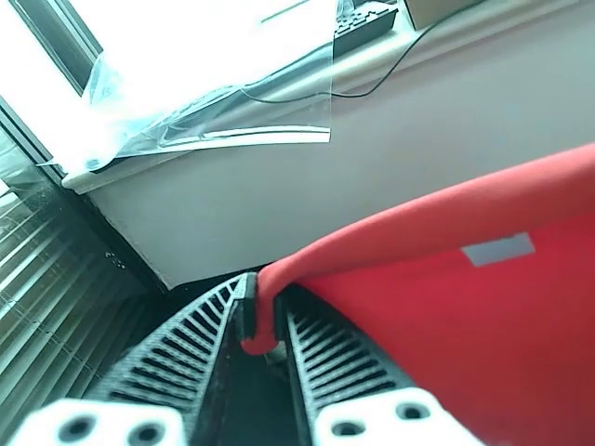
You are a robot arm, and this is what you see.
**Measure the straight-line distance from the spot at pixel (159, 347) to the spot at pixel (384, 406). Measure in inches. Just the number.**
2.0

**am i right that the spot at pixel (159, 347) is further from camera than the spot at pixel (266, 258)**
No

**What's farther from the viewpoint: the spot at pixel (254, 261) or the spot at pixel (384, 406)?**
spot at pixel (254, 261)

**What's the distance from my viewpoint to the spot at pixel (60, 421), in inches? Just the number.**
2.8

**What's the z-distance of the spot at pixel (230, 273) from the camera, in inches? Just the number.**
33.1

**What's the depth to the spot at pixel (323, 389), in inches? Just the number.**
3.4

